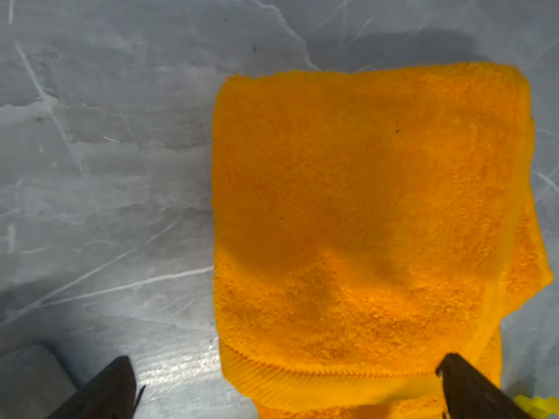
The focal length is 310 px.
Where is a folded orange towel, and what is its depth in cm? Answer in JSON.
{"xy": [368, 215], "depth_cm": 11.6}
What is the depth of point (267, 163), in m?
0.11
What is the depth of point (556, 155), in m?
0.16
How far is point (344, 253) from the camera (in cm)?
11.8
